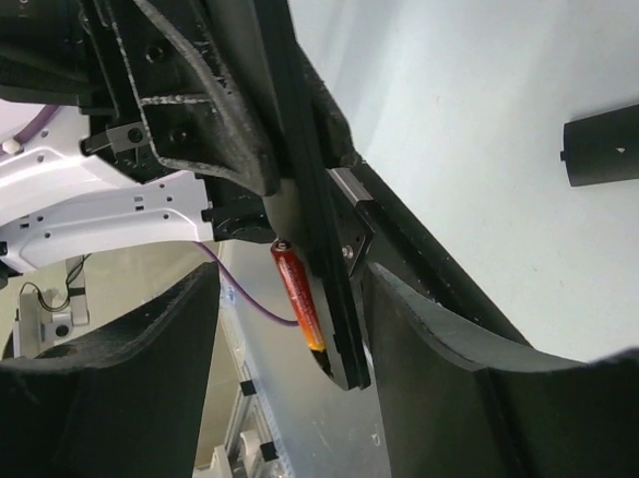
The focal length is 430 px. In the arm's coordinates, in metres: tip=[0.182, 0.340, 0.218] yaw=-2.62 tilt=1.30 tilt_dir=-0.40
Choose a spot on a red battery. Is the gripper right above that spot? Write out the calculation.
Red battery: pixel (291, 267)
Going straight down, the gripper lands at: (624, 244)
Gap right in the image ≈ 0.016 m (as if seen from straight overhead; perspective puts the point's pixel left of the landing spot)
Gap up in the image ≈ 0.002 m
Image right, in the arm's axes = (cos(yaw), sin(yaw)) = (cos(-2.62), sin(-2.62)) = (-0.867, -0.498)
Image up, in the arm's axes = (-sin(yaw), cos(yaw)) = (0.498, -0.867)
Move = gap right · image right + gap up · image up = 0.016 · (-0.867, -0.498) + 0.002 · (0.498, -0.867) = (-0.013, -0.010) m
Target = tip + move = (0.182, 0.340) + (-0.013, -0.010) = (0.169, 0.330) m
Length of the move = √((-0.013)² + (-0.010)²) = 0.016 m
Lined up (within 0.02 m)? 0.016 < 0.02, so yes
